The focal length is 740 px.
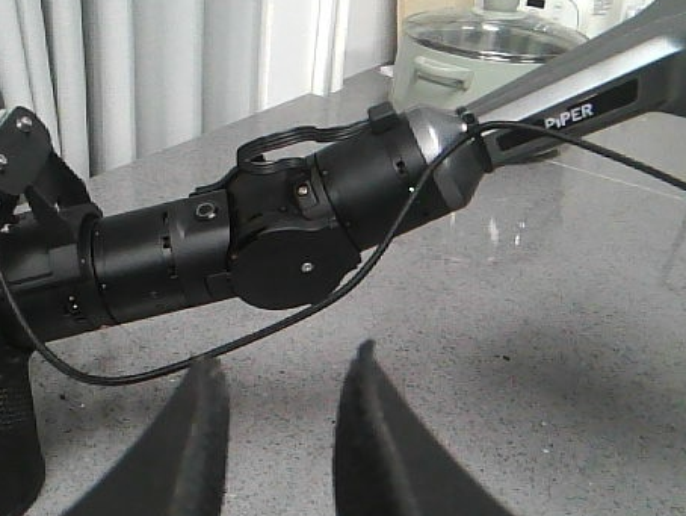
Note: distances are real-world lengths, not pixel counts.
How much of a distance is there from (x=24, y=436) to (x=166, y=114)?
22.15 inches

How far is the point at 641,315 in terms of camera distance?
26.88 inches

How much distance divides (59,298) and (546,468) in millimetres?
335

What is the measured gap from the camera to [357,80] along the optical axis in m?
1.19

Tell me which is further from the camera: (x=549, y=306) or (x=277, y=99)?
(x=277, y=99)

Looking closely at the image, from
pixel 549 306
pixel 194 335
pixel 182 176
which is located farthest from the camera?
pixel 182 176

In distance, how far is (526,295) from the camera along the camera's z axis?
2.261 feet

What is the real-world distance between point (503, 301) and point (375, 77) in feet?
2.10

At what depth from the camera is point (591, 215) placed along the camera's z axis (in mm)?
843

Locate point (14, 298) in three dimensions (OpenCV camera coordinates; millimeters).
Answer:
(-151, 19, 337)

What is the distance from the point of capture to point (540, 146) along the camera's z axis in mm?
354

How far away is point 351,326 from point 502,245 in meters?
0.22

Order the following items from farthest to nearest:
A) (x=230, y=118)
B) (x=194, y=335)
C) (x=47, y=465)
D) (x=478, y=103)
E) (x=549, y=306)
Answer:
(x=230, y=118)
(x=549, y=306)
(x=194, y=335)
(x=47, y=465)
(x=478, y=103)

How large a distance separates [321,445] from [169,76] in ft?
1.76

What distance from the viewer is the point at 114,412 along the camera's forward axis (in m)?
0.51

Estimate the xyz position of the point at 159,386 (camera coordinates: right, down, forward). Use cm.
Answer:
(-13.2, 9.2, 53.5)

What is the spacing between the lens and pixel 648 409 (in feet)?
1.89

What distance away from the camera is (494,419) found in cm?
54.9

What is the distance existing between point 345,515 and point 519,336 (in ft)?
1.83

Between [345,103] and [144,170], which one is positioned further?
[345,103]

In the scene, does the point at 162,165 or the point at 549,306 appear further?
the point at 162,165

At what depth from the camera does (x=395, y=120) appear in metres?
0.36

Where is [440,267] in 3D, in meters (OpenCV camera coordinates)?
(0.091, 0.008, 0.713)
